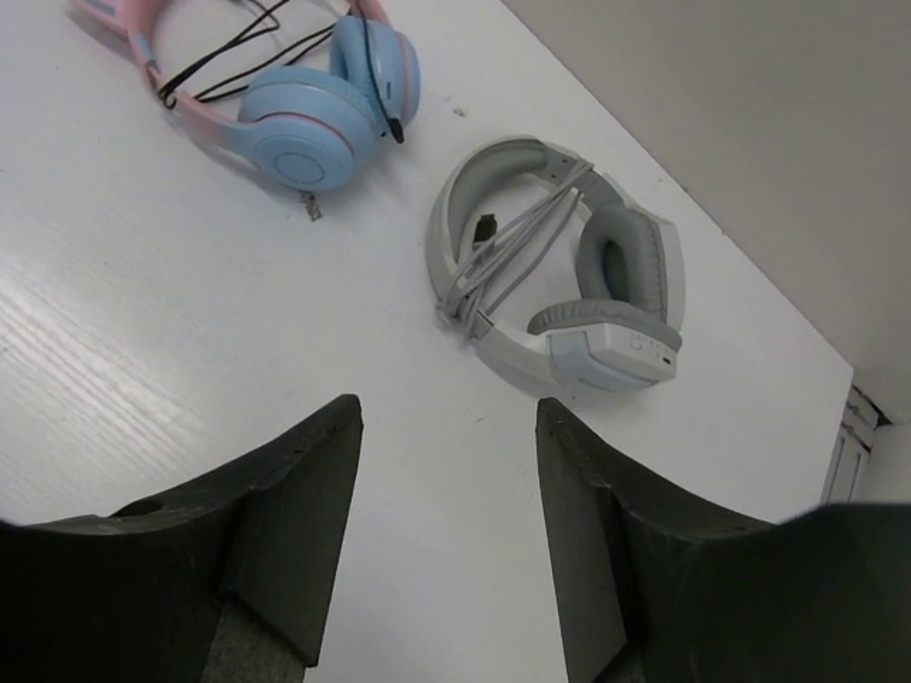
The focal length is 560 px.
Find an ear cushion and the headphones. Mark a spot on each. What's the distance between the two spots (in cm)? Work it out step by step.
Ear cushion: at (587, 312), depth ≈ 38.6 cm
Headphones: at (612, 340), depth ≈ 37.8 cm
Gap in the image plane ≈ 2.5 cm
Depth gap = 38.6 − 37.8 = 0.8 cm
Distance = √(gap in the image plane² + depth gap²) = √(2.5² + 0.8²) = 2.6 cm
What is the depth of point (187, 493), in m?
0.084
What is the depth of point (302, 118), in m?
0.343
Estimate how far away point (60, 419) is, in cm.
31.1
